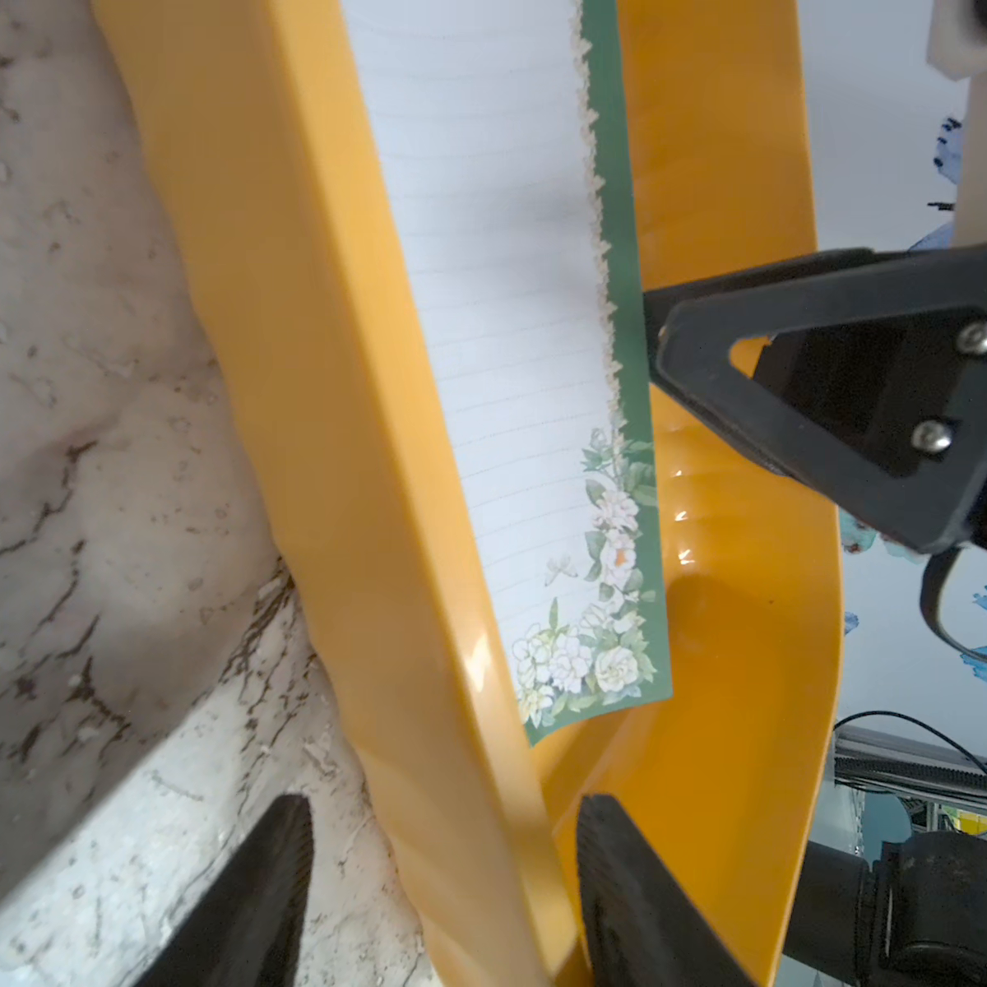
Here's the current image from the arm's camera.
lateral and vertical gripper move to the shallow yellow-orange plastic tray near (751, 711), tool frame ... 5.3 inches to the right; 3.7 inches down.
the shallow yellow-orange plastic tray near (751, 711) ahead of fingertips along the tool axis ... 4.4 inches.
